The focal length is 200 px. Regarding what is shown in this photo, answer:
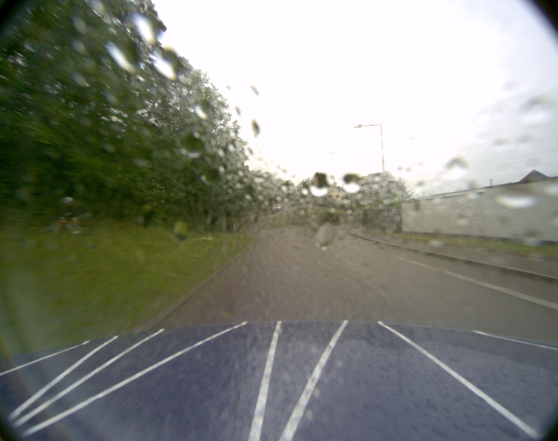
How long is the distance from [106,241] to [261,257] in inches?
217

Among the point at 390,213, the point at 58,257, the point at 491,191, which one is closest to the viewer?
the point at 58,257

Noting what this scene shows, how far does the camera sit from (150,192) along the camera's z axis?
11775mm

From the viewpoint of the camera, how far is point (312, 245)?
12624 mm

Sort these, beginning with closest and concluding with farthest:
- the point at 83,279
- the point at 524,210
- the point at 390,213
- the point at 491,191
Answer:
the point at 83,279
the point at 524,210
the point at 491,191
the point at 390,213

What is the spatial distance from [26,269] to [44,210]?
498cm

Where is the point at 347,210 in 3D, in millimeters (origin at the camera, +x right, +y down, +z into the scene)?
(19742, -3444, 57513)

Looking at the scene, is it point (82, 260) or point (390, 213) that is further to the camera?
point (390, 213)

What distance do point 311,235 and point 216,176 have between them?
11230 mm

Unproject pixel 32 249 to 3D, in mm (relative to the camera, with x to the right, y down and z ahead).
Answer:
(-5480, 589, 4336)

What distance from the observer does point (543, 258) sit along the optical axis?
18.2 feet

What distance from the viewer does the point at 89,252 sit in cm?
544

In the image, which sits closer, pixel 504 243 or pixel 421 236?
pixel 504 243

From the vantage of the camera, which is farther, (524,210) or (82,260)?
(524,210)

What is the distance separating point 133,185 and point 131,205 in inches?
80.8

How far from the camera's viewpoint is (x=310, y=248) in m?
11.2

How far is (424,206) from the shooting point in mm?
12321

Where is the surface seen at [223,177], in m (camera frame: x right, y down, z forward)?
(-5.46, -4.39, 18.91)

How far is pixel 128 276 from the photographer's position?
14.1 ft

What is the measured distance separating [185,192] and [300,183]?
166ft

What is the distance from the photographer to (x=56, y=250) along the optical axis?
465 centimetres

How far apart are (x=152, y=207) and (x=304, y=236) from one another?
41.2 ft

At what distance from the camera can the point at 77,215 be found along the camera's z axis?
6.92 metres
